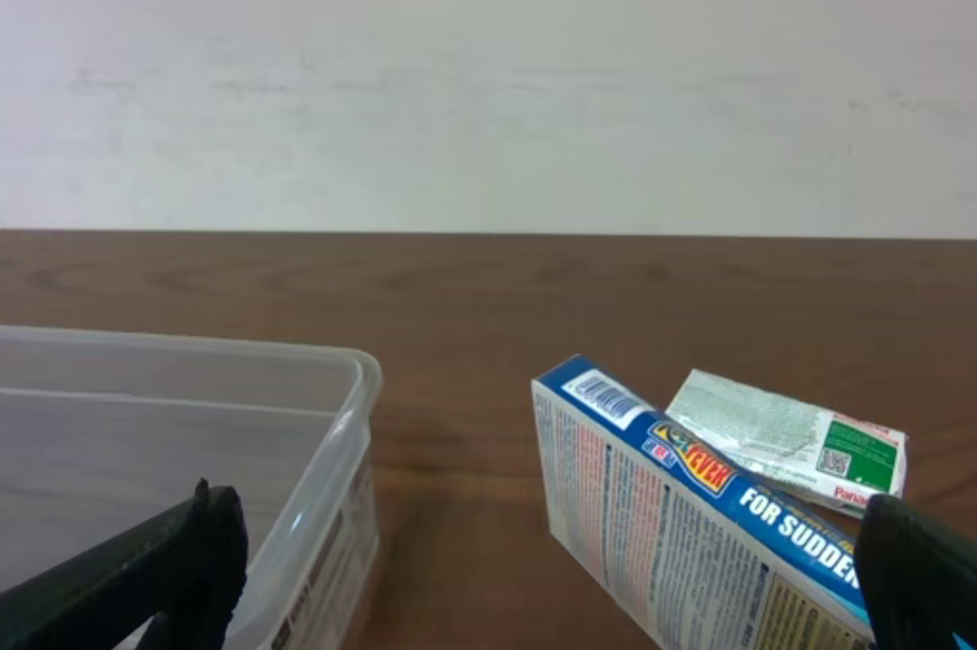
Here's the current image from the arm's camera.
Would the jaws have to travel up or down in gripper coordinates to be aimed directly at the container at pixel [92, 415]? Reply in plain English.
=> It's down.
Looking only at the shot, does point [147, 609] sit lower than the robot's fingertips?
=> Yes.
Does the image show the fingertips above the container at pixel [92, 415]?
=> No.
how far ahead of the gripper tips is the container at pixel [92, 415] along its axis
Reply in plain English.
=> 7.2 inches in the pointing direction.
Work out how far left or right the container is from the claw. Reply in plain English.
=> Around 8.9 inches to the left.
